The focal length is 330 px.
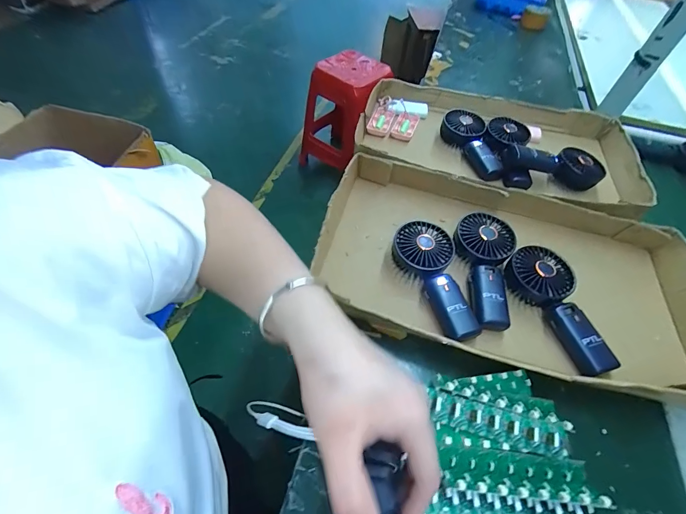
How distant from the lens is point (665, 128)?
2.423 feet

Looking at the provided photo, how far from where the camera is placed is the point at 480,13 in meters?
1.232

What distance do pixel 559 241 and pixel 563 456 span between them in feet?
1.261

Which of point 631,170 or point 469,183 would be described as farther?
point 631,170

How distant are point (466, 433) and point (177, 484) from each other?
26.5 centimetres

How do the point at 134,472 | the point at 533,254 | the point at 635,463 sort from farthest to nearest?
1. the point at 533,254
2. the point at 635,463
3. the point at 134,472

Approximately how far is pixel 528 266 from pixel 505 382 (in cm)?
17.0

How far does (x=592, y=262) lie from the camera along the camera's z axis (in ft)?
1.930

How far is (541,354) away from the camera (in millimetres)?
435

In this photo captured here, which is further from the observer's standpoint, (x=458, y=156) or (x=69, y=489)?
(x=458, y=156)

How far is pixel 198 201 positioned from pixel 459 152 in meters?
0.554

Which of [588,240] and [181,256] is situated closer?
[181,256]

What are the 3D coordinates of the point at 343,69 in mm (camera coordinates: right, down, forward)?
(3, -783, 1396)

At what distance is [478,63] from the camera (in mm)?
983

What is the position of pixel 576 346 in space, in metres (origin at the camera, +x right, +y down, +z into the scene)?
(0.294, 0.112, 0.422)

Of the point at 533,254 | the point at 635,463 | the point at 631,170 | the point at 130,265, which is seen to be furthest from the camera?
the point at 631,170

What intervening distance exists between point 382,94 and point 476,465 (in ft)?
2.401

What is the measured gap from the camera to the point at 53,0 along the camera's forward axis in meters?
1.855

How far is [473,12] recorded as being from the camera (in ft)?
4.094

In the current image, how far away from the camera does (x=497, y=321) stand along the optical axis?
44.0 cm

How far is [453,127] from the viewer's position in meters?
0.684

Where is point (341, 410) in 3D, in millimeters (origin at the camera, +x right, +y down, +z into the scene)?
(-1, 93, 203)

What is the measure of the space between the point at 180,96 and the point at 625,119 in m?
2.049
